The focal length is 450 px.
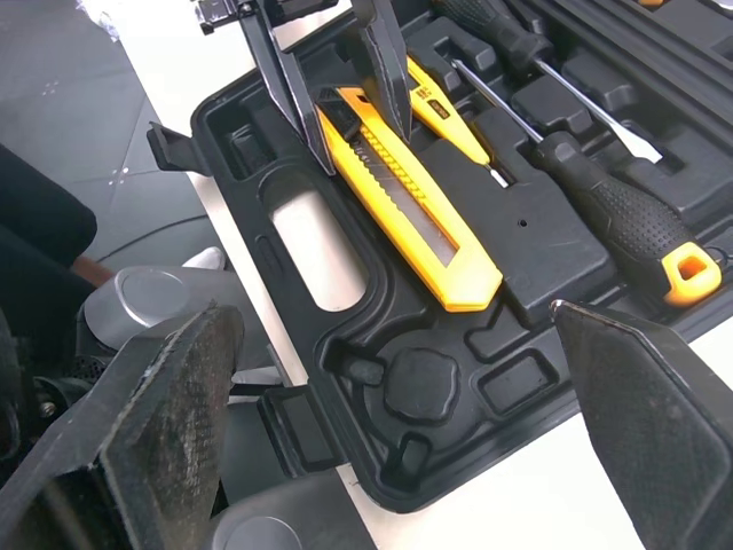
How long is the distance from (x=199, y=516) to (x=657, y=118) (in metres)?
0.207

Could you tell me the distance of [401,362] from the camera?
0.164 meters

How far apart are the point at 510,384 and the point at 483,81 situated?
14.3 cm

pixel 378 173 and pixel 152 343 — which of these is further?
pixel 378 173

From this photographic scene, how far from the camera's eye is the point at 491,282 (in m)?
0.166

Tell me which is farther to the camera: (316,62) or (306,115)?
(316,62)

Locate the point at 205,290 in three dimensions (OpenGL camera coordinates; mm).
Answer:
(-156, -12, -441)

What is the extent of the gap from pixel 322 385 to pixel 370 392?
1.8 centimetres

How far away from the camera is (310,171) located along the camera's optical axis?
213mm

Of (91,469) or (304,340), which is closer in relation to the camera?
(91,469)

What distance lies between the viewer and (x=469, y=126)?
0.673 ft

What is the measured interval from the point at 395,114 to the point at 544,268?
0.095 meters

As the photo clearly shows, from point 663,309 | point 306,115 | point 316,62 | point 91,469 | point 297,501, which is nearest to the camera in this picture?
point 91,469

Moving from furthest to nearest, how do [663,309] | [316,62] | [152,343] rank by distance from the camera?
[316,62]
[663,309]
[152,343]

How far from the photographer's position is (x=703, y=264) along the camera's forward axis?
14.7cm

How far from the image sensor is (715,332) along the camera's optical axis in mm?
148

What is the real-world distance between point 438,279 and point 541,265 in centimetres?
3.8

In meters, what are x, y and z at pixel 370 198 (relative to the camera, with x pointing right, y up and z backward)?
(0.002, 0.033, -0.189)

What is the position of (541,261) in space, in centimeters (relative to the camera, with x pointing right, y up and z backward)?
(6.4, 0.6, -16.4)

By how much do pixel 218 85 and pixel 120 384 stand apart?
26.2 cm

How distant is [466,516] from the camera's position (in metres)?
0.146

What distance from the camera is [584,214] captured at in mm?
171

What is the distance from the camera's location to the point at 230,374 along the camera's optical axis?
95 millimetres
